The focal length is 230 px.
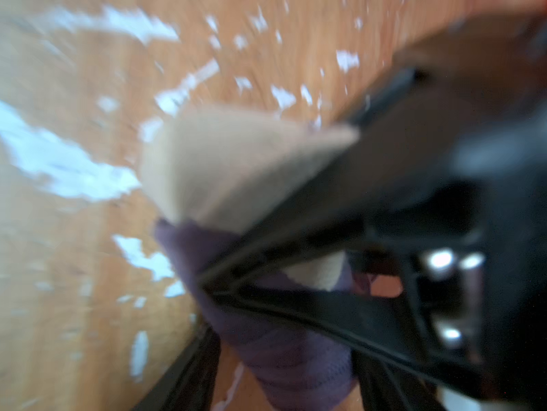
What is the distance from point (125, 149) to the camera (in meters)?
0.081

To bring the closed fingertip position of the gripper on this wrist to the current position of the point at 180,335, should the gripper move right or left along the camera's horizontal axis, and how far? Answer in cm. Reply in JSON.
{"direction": "left", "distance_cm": 4.1}

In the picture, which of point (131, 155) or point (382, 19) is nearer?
point (131, 155)

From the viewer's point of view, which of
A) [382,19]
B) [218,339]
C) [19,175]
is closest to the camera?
[19,175]

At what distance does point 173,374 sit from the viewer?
0.227 feet

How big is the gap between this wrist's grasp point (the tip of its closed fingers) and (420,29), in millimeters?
225

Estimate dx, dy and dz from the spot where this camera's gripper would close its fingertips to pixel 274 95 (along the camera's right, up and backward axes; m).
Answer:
(-0.004, 0.097, -0.013)

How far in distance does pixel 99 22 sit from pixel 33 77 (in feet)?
0.082

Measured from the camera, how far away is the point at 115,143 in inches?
3.13

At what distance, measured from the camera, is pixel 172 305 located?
0.093 metres

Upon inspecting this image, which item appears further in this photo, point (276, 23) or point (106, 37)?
point (276, 23)

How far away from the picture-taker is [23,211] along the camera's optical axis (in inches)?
2.76

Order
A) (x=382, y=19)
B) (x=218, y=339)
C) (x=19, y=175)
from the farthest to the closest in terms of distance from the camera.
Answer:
(x=382, y=19) → (x=218, y=339) → (x=19, y=175)

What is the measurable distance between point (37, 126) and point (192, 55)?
0.173ft

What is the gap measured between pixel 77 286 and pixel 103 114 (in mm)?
52

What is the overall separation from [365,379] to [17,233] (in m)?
0.117

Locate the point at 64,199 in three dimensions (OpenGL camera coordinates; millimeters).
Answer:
(-64, 2, -74)

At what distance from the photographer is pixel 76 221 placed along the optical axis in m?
0.076

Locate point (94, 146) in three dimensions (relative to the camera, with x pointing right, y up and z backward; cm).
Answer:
(-5.7, 1.8, -7.7)

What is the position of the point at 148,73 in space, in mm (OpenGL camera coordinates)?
(-44, 43, -83)

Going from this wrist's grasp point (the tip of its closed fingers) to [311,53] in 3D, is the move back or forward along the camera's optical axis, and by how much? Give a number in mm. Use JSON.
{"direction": "forward", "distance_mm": 23}

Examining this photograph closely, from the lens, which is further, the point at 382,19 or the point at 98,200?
the point at 382,19

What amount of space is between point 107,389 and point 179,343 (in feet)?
0.079

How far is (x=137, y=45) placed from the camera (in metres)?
0.080

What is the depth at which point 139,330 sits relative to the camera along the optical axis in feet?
0.288

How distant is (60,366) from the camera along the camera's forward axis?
0.077 meters
